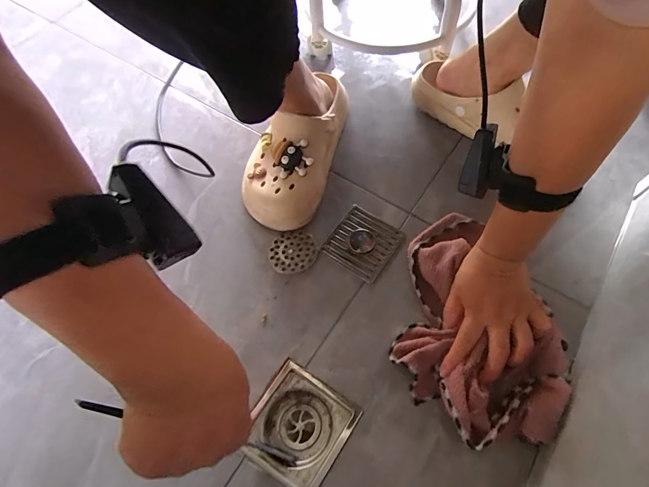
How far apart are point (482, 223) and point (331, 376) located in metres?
0.257

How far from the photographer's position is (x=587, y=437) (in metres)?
0.278

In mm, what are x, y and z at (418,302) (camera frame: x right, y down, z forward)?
(110, 68, 412)

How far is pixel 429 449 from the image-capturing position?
35.8 cm

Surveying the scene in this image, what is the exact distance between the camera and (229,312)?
440mm

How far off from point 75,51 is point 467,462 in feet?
2.766

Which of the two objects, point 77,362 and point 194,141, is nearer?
point 77,362

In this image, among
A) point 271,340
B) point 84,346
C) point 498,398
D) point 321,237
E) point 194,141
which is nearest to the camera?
point 84,346

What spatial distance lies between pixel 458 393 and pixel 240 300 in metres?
0.264

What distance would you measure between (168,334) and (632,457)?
305 millimetres

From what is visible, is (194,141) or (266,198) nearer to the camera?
(266,198)

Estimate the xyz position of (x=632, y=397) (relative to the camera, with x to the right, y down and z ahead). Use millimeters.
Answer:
(232, 116, 252)

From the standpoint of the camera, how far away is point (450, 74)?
1.618 feet

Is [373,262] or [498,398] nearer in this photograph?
[498,398]

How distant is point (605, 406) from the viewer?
277 millimetres

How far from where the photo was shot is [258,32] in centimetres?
34.1

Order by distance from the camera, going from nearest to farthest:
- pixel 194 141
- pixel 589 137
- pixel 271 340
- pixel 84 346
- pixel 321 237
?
pixel 84 346 → pixel 589 137 → pixel 271 340 → pixel 321 237 → pixel 194 141

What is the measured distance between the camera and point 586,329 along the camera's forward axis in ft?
1.236

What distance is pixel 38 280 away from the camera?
18.8cm

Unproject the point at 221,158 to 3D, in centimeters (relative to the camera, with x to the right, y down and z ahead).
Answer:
(-14.5, -12.2, 54.1)

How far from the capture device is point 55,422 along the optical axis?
416 millimetres

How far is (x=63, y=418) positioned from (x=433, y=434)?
1.273ft

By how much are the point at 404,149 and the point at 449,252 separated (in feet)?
0.612
